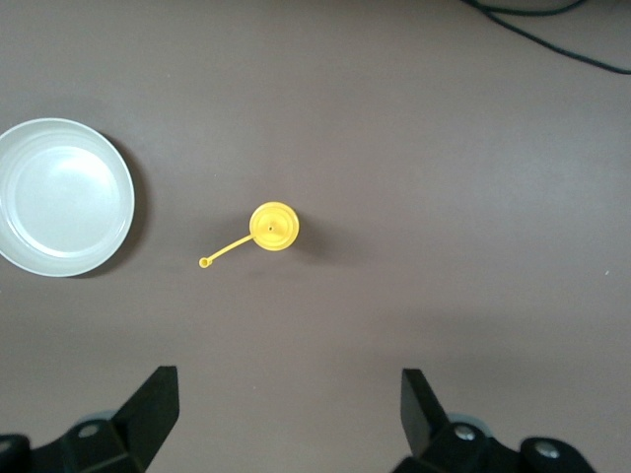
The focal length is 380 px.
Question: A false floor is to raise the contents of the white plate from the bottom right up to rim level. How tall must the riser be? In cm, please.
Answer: 2 cm

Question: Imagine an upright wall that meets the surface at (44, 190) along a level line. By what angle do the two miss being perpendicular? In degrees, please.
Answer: 2°

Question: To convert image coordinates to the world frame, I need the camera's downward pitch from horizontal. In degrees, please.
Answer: 87°

